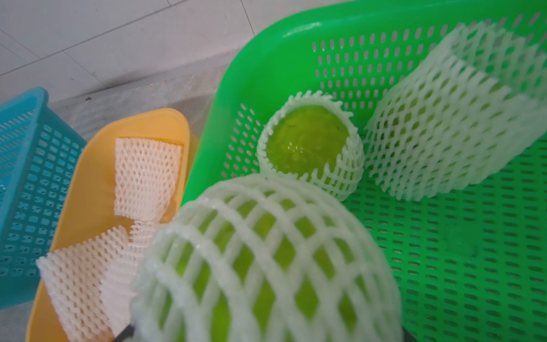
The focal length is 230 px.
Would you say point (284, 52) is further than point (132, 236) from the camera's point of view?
No

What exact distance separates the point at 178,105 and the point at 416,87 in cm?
30.1

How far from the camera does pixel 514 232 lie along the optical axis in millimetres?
176

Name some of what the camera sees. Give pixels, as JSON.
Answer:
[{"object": "custard apple", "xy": [265, 275]}]

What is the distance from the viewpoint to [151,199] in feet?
0.903

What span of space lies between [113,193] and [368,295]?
325mm

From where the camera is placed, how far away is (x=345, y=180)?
0.166 meters

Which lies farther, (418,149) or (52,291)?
(52,291)

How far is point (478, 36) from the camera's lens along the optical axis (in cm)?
14.1

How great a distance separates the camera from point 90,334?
0.214 meters

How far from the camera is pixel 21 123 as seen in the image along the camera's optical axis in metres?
0.304

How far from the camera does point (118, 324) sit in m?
0.206

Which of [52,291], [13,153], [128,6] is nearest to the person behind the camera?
[52,291]

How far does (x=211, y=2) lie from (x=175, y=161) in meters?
0.202

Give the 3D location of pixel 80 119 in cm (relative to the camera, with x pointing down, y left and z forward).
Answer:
(-8.9, 35.6, 40.1)

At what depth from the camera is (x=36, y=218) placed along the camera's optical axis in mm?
246

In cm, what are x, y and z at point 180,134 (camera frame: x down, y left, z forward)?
(-4.0, 11.2, 26.7)

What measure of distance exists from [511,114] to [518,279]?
0.119 metres
